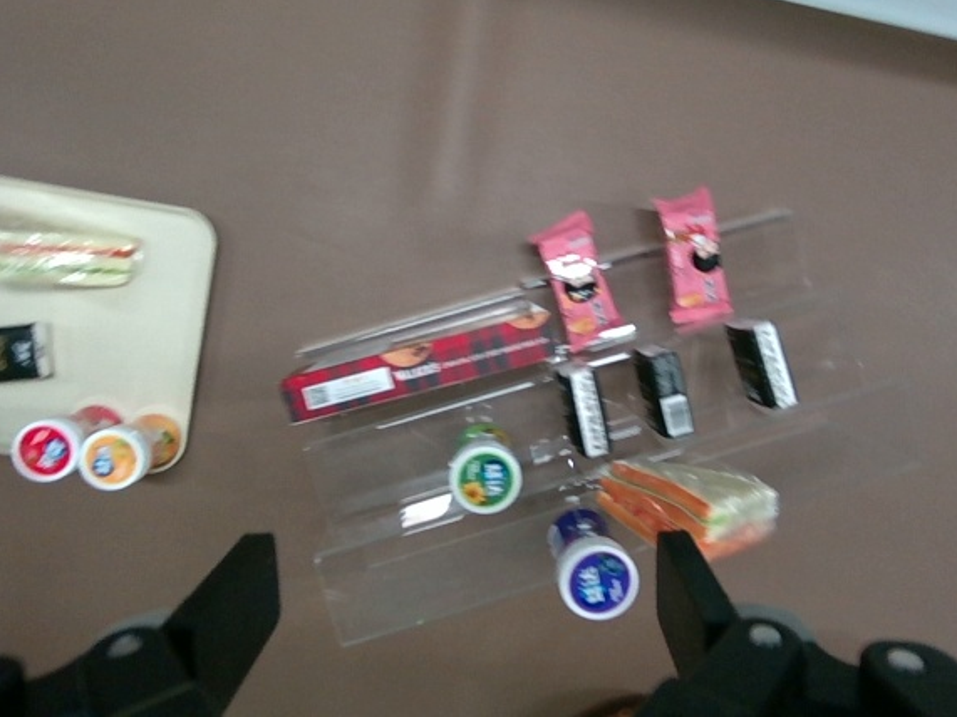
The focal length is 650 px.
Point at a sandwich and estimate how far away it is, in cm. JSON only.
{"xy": [54, 257], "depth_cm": 62.8}
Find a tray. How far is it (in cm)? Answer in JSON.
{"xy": [163, 272], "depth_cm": 63.7}
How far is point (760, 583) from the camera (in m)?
0.704
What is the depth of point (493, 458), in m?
0.502
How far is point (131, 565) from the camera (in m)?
0.651
